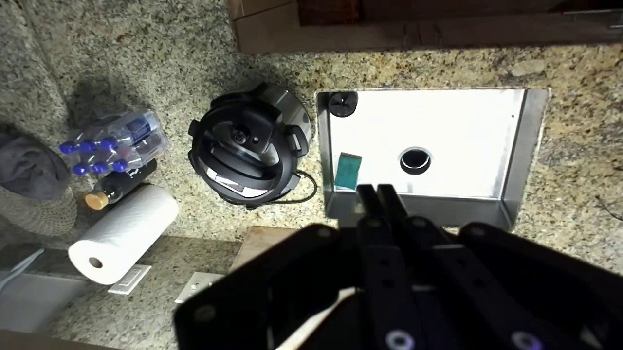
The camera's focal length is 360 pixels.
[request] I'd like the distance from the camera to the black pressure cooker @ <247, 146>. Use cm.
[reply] Its depth is about 72.2 centimeters.
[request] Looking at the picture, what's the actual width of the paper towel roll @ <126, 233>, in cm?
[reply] It measures about 15.6 centimeters.
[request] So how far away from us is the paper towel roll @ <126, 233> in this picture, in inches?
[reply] Its depth is about 37.9 inches.
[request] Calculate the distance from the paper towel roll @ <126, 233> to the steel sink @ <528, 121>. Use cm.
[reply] About 107.7 centimeters.
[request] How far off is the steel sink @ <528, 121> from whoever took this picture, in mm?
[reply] It's about 882 millimeters away.
